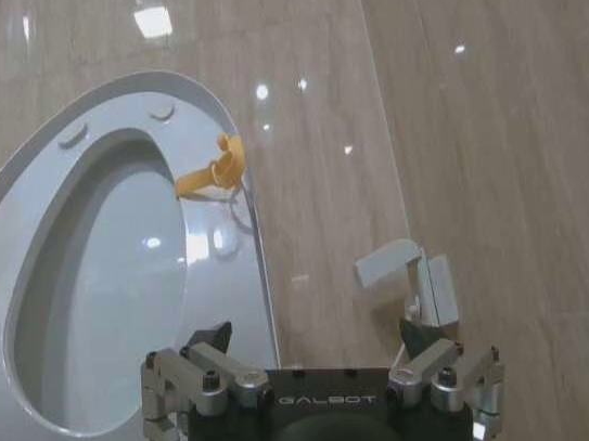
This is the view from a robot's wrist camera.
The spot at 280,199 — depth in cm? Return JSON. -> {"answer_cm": 70.4}
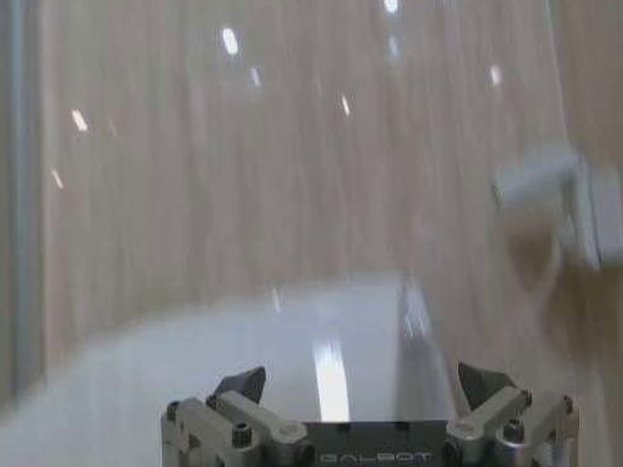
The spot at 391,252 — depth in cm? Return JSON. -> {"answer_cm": 63.0}
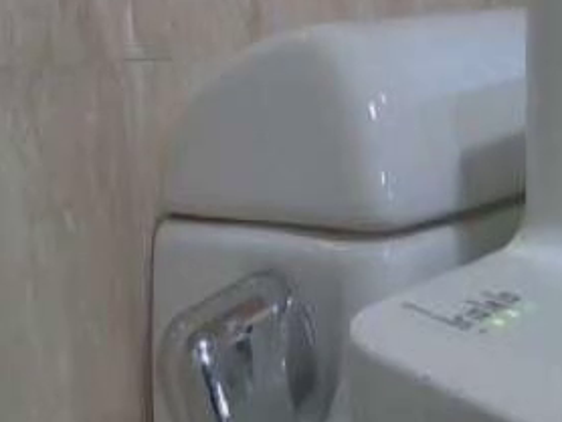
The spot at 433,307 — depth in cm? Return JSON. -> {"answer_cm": 20.0}
